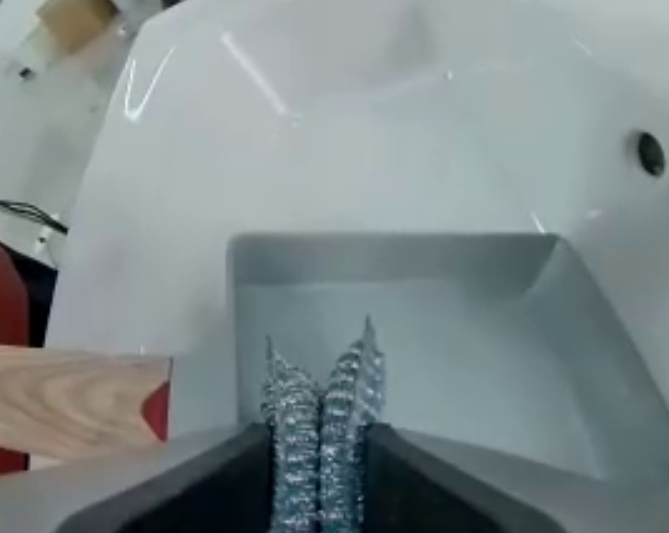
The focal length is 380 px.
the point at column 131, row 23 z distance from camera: 293 cm
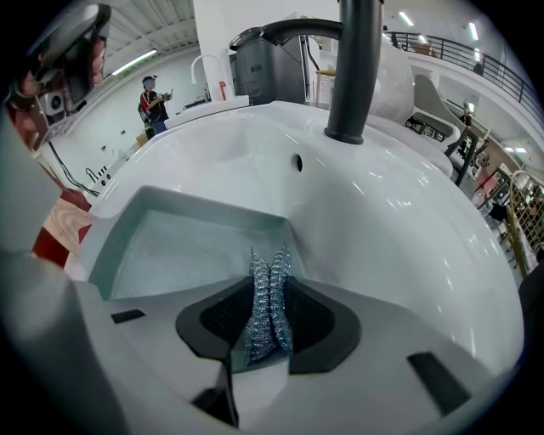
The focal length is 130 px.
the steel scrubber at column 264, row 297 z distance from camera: 9 cm
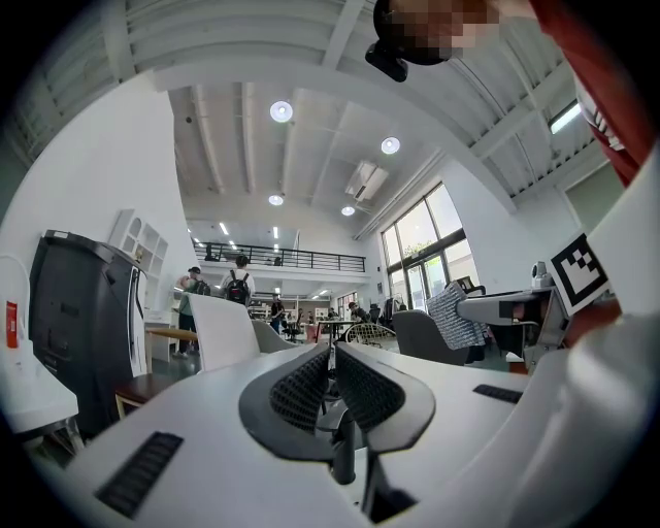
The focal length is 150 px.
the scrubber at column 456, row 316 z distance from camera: 17 cm
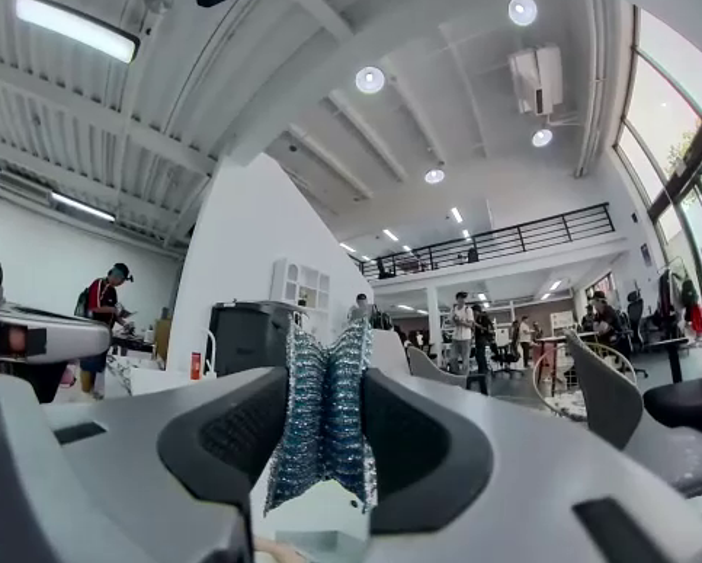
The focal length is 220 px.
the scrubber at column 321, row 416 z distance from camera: 9 cm
